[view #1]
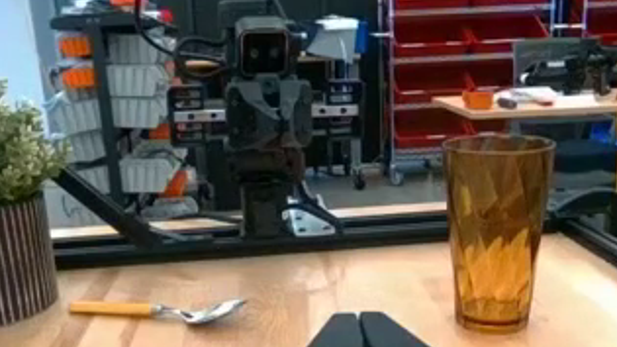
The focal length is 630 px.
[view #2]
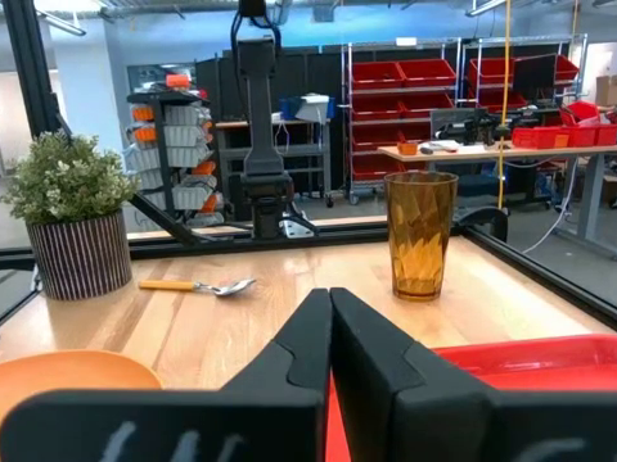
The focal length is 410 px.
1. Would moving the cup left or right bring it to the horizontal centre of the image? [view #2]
left
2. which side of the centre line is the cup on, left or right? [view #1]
right
